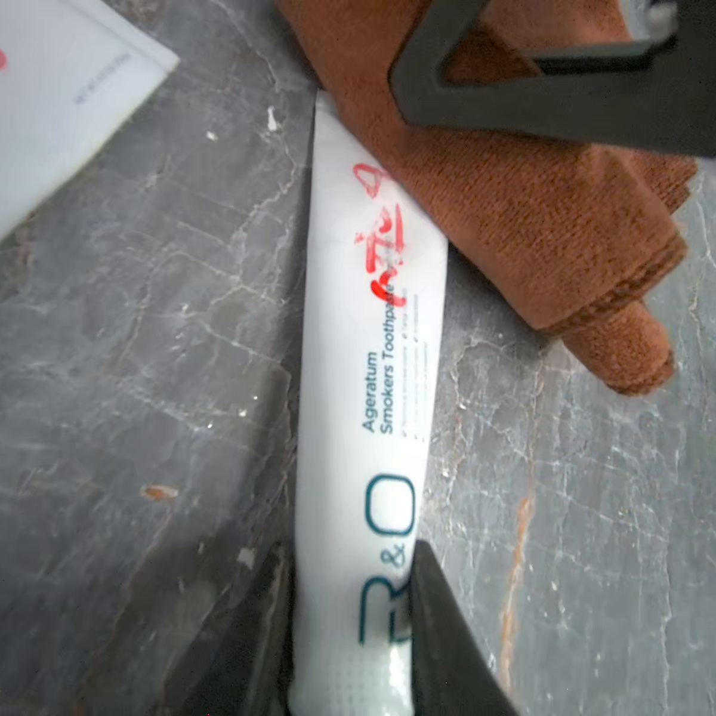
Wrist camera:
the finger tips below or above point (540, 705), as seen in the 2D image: above
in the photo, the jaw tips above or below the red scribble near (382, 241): below
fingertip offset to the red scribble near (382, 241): right by 0.4 inches, up by 2.4 inches, forward by 2.1 inches
